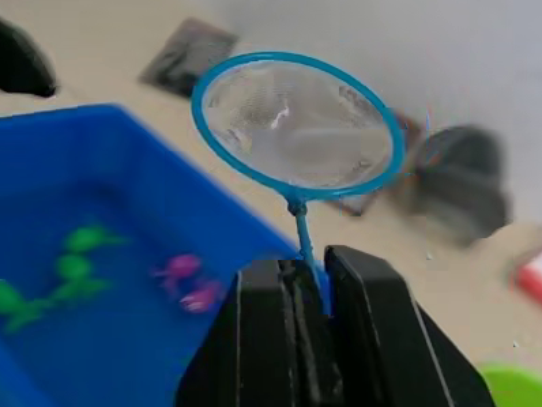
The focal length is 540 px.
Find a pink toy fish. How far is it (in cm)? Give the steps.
Pixel: (184, 267)
Opposite edges: (162, 285), (192, 255)
Size in the image = sqrt((192 - 162)**2 + (285 - 255)**2) = 42 px
Physical size ~ 2.8 cm
Distance = focal length * physical size / size in the image = 540 * 2.8 / 42 = 36.0 cm
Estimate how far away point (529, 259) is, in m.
0.637
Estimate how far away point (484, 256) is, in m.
0.602
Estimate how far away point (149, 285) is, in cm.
35.4
